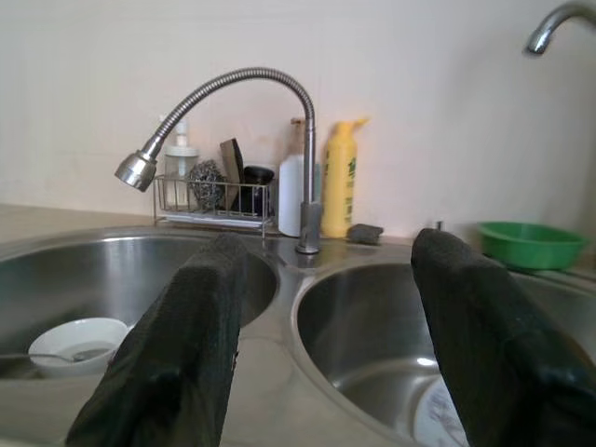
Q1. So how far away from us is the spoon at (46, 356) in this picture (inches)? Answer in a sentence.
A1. The distance from the camera to the spoon at (46, 356) is 19.5 inches.

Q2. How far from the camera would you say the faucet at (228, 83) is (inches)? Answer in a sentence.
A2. The faucet at (228, 83) appears at a camera distance of 19.3 inches.

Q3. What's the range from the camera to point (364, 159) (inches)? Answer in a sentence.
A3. The distance between the lens and point (364, 159) is 25.2 inches.

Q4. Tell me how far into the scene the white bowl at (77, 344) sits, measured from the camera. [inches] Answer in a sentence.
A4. The camera's distance to the white bowl at (77, 344) comes out to 21.1 inches.

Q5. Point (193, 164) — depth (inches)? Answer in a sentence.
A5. The range from the camera to point (193, 164) is 26.2 inches.

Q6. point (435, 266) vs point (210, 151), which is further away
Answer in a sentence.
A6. Of point (435, 266) and point (210, 151), the more distant from the viewpoint is point (210, 151).

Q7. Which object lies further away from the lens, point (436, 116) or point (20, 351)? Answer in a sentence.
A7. Of the pair point (436, 116) and point (20, 351), the one farther out is point (436, 116).

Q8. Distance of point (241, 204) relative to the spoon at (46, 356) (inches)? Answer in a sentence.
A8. The Euclidean distance from the spoon at (46, 356) to point (241, 204) measures 13.5 inches.

